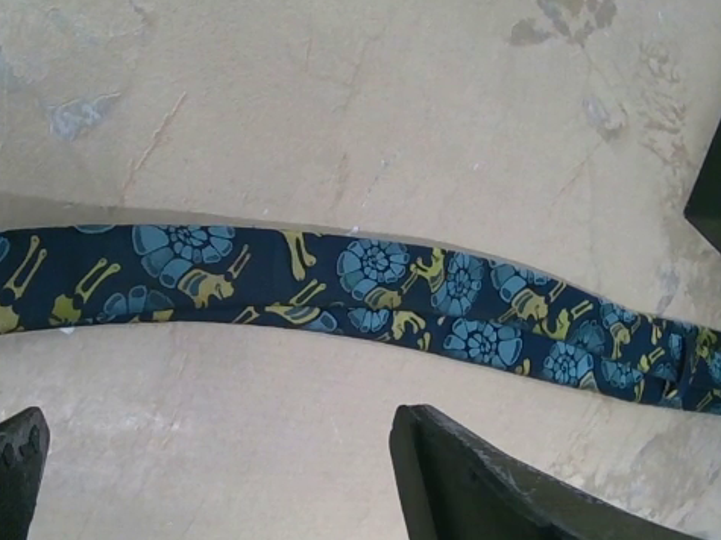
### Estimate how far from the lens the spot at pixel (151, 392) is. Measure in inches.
approx. 10.2 in

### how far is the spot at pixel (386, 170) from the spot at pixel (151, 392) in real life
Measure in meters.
approx. 0.151 m

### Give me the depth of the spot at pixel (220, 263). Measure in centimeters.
approx. 25.9 cm

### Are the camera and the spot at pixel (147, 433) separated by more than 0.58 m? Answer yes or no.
no

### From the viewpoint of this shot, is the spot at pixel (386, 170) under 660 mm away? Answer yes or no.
yes

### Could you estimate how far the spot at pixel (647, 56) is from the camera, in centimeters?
approx. 44.0 cm

